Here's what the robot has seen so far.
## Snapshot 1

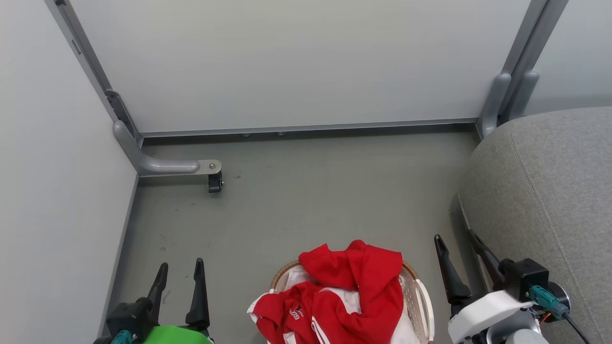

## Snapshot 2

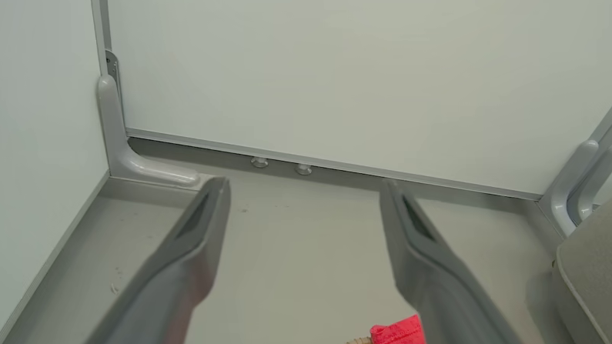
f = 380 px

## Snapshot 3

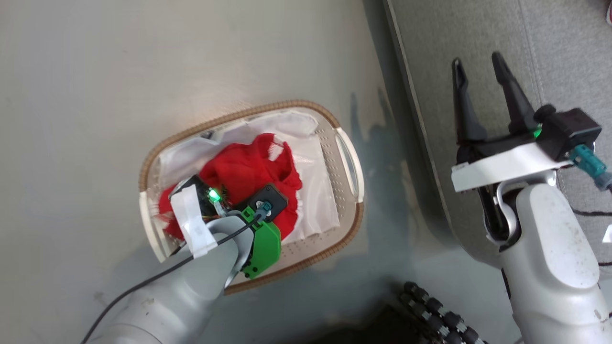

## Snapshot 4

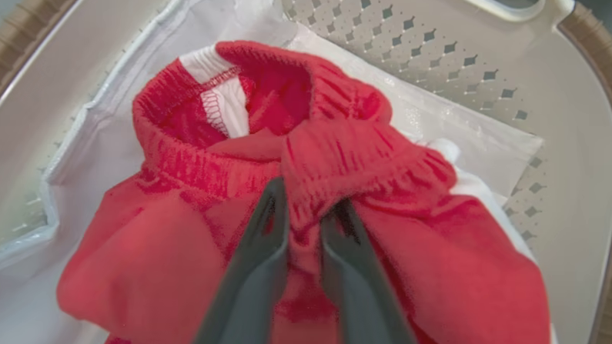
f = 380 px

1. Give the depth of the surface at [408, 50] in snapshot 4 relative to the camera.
20 centimetres
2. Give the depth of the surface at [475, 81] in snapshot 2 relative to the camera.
67 centimetres
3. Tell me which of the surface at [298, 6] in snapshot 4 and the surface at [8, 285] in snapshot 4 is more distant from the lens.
the surface at [298, 6] in snapshot 4
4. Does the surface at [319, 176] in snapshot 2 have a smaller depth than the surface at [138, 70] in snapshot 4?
no
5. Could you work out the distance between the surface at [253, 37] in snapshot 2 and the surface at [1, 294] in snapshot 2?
47 centimetres
